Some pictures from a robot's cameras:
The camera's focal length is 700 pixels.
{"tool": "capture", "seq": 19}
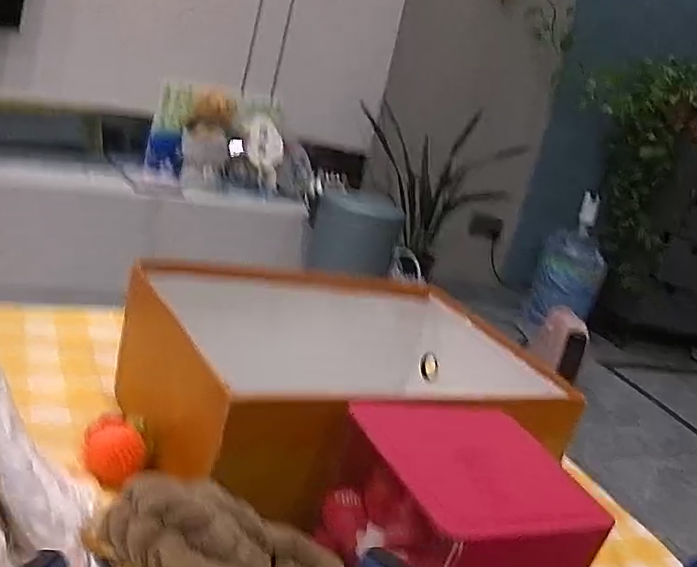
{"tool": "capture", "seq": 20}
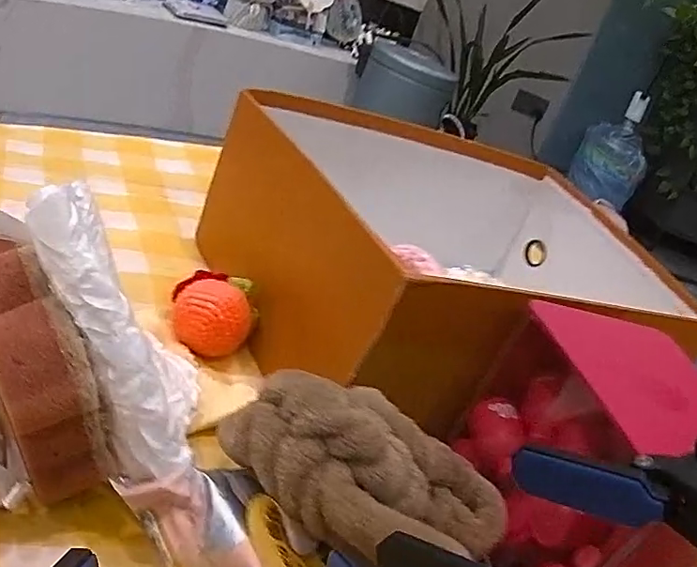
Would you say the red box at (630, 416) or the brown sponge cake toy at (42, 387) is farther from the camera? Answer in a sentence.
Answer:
Ranking the red box at (630, 416) and the brown sponge cake toy at (42, 387) by depth, the farther comes out as the red box.
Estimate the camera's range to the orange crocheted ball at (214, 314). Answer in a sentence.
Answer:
The camera depth at the orange crocheted ball at (214, 314) is 0.36 m.
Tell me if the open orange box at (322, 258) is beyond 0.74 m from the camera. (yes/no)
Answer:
no
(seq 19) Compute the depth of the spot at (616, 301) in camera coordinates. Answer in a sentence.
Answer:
From the lens, the spot at (616, 301) is about 2.86 m away.
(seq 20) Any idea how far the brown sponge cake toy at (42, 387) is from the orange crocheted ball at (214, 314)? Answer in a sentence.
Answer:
Between the brown sponge cake toy at (42, 387) and the orange crocheted ball at (214, 314), the distance is 0.15 m.
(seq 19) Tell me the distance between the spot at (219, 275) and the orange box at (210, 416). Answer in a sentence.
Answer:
The straight-line distance between the spot at (219, 275) and the orange box at (210, 416) is 0.21 m.
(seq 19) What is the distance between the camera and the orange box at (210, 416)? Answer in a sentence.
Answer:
Looking through the camera, the orange box at (210, 416) is about 0.38 m away.
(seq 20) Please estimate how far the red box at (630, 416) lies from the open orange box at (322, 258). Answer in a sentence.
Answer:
The vector from the red box at (630, 416) to the open orange box at (322, 258) has a length of 0.16 m.
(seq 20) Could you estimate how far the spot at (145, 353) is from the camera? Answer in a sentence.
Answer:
In camera coordinates, the spot at (145, 353) has a depth of 0.24 m.
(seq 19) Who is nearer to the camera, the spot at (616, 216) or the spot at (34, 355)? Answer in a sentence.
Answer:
The spot at (616, 216) and the spot at (34, 355) differ in depth, and the closer of them is the spot at (34, 355).
